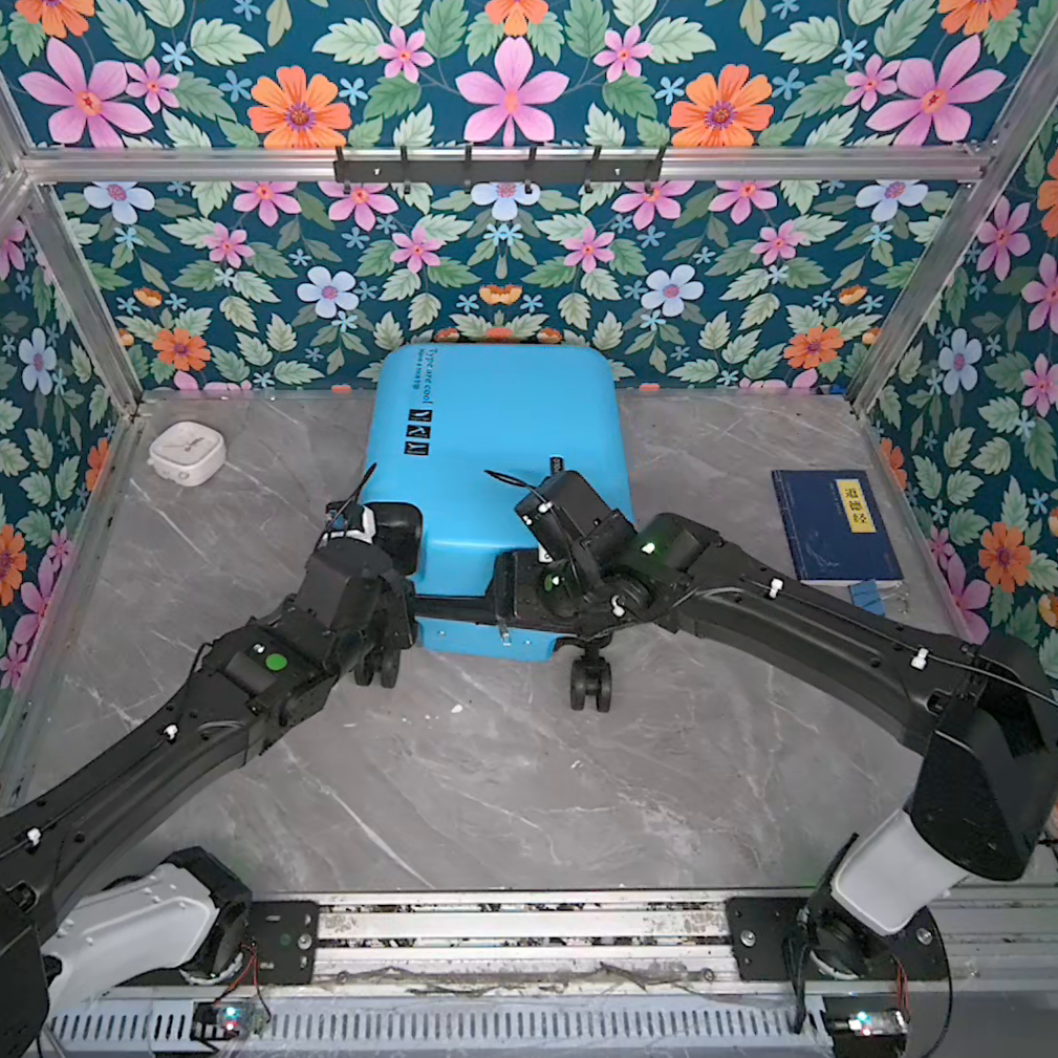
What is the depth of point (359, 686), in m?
0.897
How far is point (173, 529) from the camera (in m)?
1.069
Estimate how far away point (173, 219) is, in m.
1.015
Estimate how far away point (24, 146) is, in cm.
92.6
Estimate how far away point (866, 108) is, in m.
0.909
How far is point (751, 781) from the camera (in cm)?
85.4
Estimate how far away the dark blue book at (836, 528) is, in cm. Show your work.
Edges: (790, 539), (882, 517)
Real size ≈ 13.5 cm
Apparent size = sqrt((882 - 790)^2 + (539 - 517)^2) = 95 px
Focal length ≈ 770 px
Depth = focal length * real size / apparent size = 770 * 13.5 / 95 = 109.4 cm
